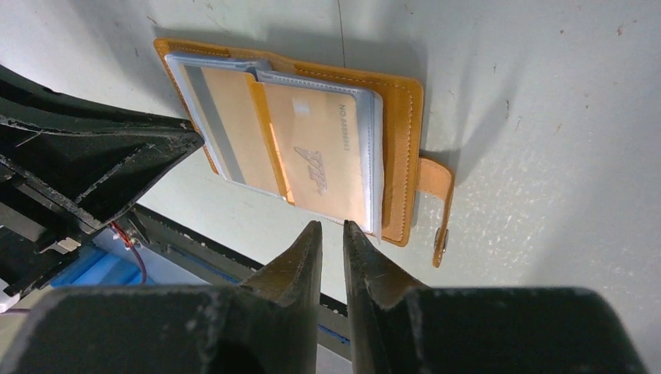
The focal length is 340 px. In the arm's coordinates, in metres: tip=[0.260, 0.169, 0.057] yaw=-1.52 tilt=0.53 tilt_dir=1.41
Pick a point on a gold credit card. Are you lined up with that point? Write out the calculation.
Gold credit card: pixel (312, 114)
Spot straight below the gripper: (364, 182)
Error right in the image ≈ -0.027 m
Error up in the image ≈ 0.032 m
Image right, in the arm's axes = (cos(yaw), sin(yaw)) = (cos(-1.52), sin(-1.52)) = (0.051, -0.999)
Image up, in the arm's axes = (-sin(yaw), cos(yaw)) = (0.999, 0.051)
Move = error right × image right + error up × image up = -0.027 × (0.051, -0.999) + 0.032 × (0.999, 0.051) = (0.031, 0.029) m
Target = tip + move = (0.260, 0.169) + (0.031, 0.029) = (0.291, 0.198) m
Distance to move = √(0.031² + 0.029²) = 0.042 m
Lined up (within 0.02 m)? 0.042 ≥ 0.02, so no
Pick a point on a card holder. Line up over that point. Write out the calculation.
Card holder: pixel (414, 173)
Spot straight below the gripper: (364, 182)
Error right in the image ≈ 0.023 m
Error up in the image ≈ 0.010 m
Image right, in the arm's axes = (cos(yaw), sin(yaw)) = (cos(-1.52), sin(-1.52)) = (0.051, -0.999)
Image up, in the arm's axes = (-sin(yaw), cos(yaw)) = (0.999, 0.051)
Move = error right × image right + error up × image up = 0.023 × (0.051, -0.999) + 0.010 × (0.999, 0.051) = (0.011, -0.022) m
Target = tip + move = (0.260, 0.169) + (0.011, -0.022) = (0.271, 0.147) m
Distance to move = √(0.011² + (-0.022)²) = 0.025 m
Lined up before the move (within 0.02 m)? 0.025 ≥ 0.02, so no
